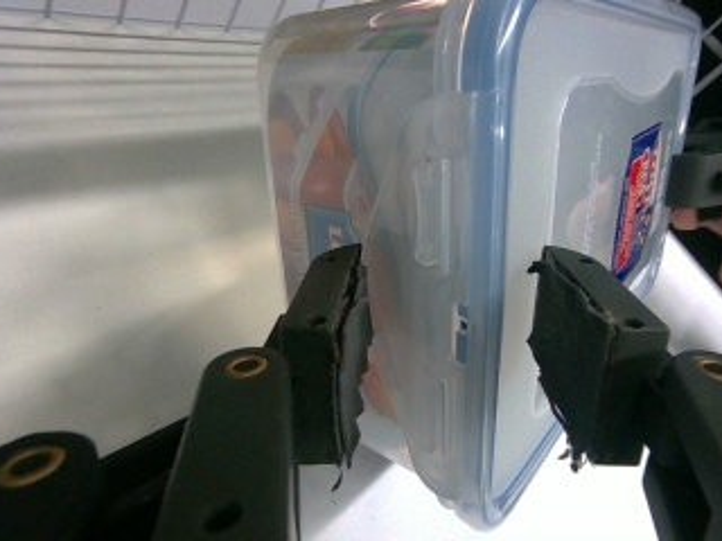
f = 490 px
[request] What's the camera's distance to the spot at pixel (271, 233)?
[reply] around 7.6 inches
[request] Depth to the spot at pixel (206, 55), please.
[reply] around 9.1 inches
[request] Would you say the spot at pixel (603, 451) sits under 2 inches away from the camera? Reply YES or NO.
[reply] NO
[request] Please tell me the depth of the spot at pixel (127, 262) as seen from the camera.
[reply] around 6.2 inches
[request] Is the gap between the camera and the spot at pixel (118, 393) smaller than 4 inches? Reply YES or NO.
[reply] NO
